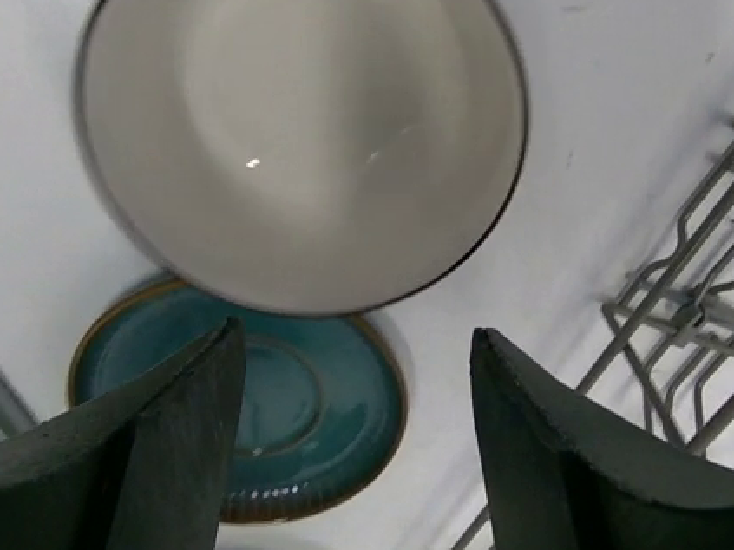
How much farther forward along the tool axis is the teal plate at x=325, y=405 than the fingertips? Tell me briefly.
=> 2.3 inches along the approach axis.
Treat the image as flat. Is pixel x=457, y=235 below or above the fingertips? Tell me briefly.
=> Pixel x=457, y=235 appears above the fingertips in the image.
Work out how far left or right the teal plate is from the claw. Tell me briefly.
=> I'd say 0.8 inches left.
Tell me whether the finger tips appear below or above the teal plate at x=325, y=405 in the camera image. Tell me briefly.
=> The finger tips appear above the teal plate at x=325, y=405 in the camera image.
